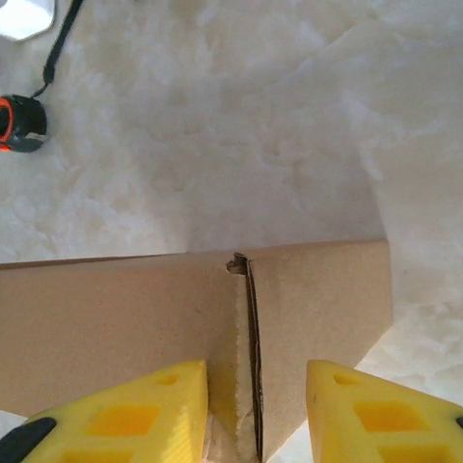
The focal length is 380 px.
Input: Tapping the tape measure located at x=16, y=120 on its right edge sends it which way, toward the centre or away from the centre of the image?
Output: away from the centre
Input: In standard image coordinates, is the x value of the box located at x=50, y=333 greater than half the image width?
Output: no
